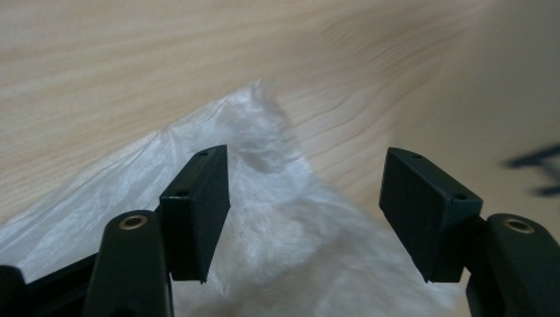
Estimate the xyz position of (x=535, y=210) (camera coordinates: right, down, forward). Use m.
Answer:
(0.088, 0.018, 0.098)

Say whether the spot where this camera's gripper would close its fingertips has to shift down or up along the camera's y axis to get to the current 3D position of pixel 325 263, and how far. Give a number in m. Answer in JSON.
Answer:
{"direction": "down", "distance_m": 0.034}

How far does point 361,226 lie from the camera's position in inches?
4.80

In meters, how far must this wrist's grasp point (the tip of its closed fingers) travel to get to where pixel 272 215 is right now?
0.021

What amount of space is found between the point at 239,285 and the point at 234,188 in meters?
0.038

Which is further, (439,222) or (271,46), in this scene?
(271,46)

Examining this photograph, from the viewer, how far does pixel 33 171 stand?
0.113 metres

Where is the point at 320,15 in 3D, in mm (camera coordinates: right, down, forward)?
(26, -93, 184)

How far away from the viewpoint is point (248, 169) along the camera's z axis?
0.416 feet

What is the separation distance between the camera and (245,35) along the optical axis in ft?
0.544

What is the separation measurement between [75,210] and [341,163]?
0.111 m

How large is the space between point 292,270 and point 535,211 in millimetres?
87

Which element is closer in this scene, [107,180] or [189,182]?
[189,182]

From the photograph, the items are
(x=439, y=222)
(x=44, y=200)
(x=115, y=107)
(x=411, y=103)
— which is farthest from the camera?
(x=411, y=103)

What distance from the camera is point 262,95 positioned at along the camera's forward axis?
0.481 feet

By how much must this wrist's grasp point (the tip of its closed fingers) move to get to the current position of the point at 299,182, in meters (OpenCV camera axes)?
(-0.001, 0.003, 0.014)

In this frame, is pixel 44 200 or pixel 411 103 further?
pixel 411 103

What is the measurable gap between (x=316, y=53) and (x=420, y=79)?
0.064 meters

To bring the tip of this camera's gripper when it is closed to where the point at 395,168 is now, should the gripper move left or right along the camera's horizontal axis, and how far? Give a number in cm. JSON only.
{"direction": "right", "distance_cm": 2.7}

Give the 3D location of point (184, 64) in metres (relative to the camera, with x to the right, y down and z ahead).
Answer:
(-0.050, -0.049, 0.149)

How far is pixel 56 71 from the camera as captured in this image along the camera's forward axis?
0.136 metres

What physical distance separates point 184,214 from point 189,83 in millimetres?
94

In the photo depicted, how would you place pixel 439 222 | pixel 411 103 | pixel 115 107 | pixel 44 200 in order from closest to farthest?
pixel 439 222 < pixel 44 200 < pixel 115 107 < pixel 411 103

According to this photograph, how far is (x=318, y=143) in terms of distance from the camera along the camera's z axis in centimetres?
13.8

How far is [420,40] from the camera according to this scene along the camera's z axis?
0.187 meters

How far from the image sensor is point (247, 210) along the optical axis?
0.118 metres
